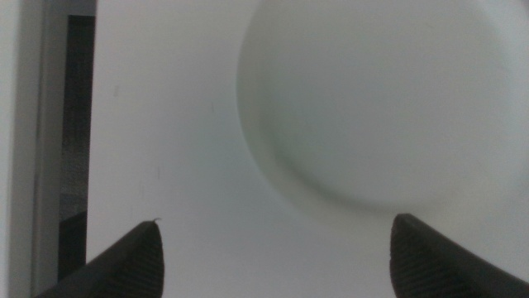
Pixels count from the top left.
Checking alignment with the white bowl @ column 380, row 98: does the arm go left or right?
right

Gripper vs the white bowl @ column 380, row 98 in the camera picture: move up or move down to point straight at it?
up

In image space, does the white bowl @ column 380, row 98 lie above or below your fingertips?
above

